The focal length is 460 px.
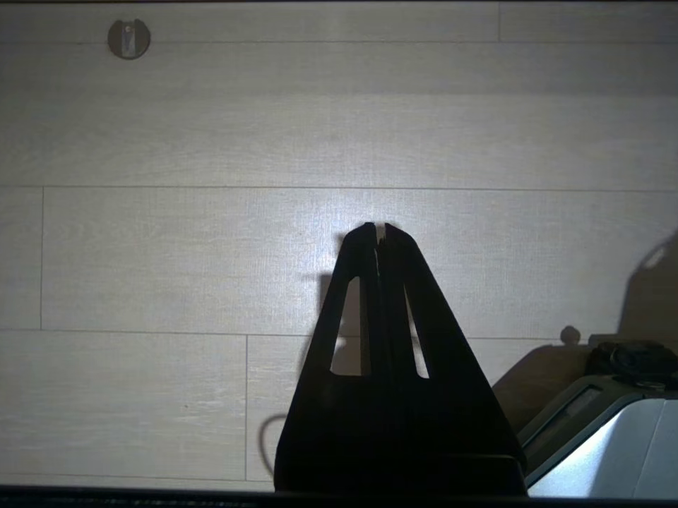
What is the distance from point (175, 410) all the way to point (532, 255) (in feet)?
1.67

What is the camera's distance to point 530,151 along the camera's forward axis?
600 millimetres

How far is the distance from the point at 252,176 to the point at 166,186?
116mm

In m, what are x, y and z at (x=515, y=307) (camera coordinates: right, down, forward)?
(0.228, 0.070, 0.596)

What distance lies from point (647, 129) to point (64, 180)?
2.524ft

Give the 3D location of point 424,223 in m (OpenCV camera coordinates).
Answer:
(0.111, -0.040, 0.602)

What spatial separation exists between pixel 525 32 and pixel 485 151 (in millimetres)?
162

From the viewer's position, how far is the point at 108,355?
609 millimetres

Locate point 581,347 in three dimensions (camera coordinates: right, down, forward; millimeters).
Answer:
(312, 120, 593)

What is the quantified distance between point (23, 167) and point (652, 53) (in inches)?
33.17

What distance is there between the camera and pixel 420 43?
605 mm

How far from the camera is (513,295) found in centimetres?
59.7

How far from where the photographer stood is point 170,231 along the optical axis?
610 mm

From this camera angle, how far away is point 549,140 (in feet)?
1.97

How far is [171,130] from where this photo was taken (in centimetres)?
61.4

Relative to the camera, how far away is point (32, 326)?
0.61 metres

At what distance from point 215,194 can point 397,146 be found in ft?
0.81

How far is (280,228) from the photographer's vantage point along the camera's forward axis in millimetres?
606
